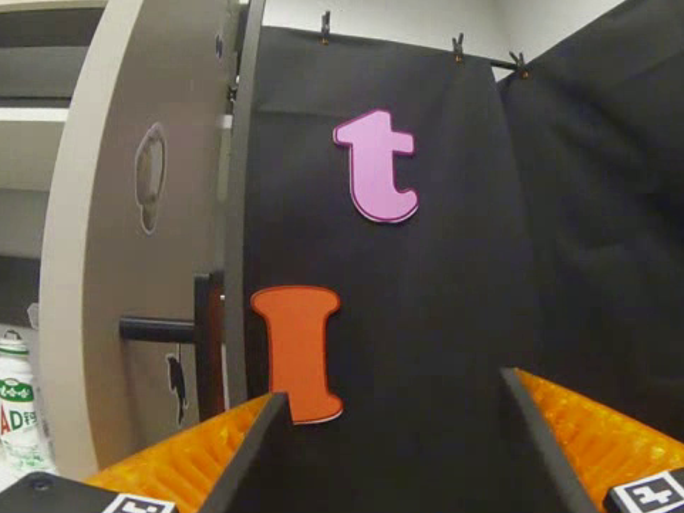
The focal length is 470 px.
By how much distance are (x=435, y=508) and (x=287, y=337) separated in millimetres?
549

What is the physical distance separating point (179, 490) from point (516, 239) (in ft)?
3.253

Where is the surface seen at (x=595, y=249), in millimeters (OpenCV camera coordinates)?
(525, -2, 845)

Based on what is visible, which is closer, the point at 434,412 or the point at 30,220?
the point at 30,220

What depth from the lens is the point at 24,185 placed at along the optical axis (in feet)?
1.792

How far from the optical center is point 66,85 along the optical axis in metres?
0.530

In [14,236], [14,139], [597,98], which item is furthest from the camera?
[597,98]

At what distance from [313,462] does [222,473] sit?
2.629ft

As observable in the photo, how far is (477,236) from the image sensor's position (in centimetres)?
95.9

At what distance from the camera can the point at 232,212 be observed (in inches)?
13.92

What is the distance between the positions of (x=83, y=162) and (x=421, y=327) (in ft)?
2.665

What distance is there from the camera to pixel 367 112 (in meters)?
0.943

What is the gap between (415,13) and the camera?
1666mm

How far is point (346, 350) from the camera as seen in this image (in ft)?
2.764

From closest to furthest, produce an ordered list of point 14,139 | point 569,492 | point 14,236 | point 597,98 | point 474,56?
point 569,492
point 14,139
point 14,236
point 597,98
point 474,56

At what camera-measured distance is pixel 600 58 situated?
0.833 metres

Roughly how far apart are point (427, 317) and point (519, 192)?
0.407m

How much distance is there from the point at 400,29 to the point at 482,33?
1.468 ft

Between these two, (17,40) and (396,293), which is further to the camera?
(396,293)

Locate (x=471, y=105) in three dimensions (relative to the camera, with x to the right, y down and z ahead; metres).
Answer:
(0.324, -0.424, 1.045)

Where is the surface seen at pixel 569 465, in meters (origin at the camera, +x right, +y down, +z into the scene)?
(0.051, 0.058, 0.087)

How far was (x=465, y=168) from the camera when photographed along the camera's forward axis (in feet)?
3.278

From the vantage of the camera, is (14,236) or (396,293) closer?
(14,236)
